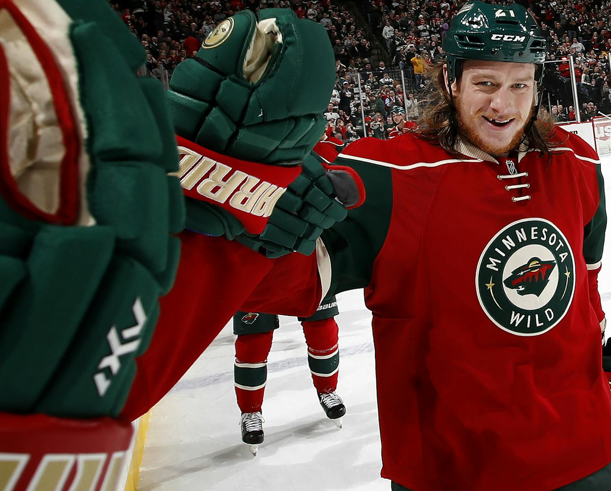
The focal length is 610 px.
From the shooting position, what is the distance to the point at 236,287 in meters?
0.64

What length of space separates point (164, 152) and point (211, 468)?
2.37 meters

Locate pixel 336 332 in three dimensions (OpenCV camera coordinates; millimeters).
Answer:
(146, 410, 2898)

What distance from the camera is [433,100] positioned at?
142cm

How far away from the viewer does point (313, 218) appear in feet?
2.42

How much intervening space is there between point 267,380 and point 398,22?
1331 cm

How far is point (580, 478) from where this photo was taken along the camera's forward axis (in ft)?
3.81

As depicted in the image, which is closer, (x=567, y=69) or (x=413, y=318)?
(x=413, y=318)

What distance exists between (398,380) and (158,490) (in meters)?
1.54

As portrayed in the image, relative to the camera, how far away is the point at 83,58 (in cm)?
32

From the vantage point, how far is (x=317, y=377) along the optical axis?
2.86 m

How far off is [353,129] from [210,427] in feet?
27.0

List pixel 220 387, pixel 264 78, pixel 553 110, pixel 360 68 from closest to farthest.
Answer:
pixel 264 78 < pixel 220 387 < pixel 553 110 < pixel 360 68

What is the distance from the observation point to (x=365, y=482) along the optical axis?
90.2 inches

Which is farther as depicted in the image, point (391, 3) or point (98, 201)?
point (391, 3)

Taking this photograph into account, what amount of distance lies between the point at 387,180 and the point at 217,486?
5.46 feet

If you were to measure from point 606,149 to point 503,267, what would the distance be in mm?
11056

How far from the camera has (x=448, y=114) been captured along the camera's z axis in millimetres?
1308

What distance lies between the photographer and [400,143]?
1265mm

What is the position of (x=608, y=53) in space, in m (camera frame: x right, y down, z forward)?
(5.97, -3.77, 12.01)

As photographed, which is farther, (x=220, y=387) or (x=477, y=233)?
(x=220, y=387)

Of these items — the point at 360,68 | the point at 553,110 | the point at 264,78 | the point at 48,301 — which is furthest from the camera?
the point at 360,68

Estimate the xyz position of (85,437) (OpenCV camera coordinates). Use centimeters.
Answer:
(-11, 10, 32)
